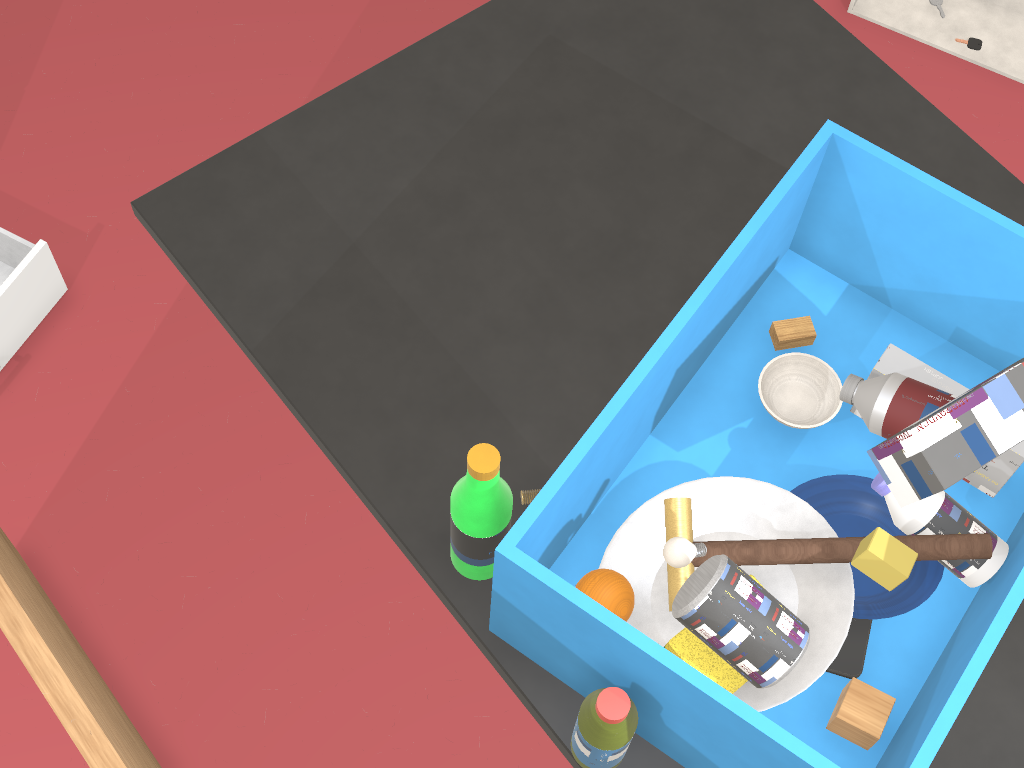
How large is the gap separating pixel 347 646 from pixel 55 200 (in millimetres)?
957

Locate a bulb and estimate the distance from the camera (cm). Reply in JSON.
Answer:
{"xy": [682, 551], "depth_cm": 133.8}

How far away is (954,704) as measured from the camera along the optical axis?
1.183 m

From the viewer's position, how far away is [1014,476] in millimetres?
1529

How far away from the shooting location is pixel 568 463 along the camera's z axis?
1.276m

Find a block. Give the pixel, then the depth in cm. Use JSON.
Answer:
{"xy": [884, 559], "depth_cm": 132.5}

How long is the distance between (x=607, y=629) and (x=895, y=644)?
0.385 meters

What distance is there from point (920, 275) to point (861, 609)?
391 millimetres

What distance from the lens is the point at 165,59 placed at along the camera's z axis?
2.579m

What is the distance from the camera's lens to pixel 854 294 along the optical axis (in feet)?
5.359

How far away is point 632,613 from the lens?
141.8 centimetres

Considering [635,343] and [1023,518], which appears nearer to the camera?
[1023,518]

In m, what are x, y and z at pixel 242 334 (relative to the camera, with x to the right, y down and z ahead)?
(-0.303, -0.056, 1.580)

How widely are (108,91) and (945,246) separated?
64.11 inches

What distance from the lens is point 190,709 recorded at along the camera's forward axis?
2.012 m

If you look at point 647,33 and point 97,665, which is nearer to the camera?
point 647,33

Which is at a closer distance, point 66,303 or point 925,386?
point 925,386

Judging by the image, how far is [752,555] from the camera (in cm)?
137.2

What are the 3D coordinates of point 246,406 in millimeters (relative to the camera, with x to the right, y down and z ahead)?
(-424, 36, 2246)
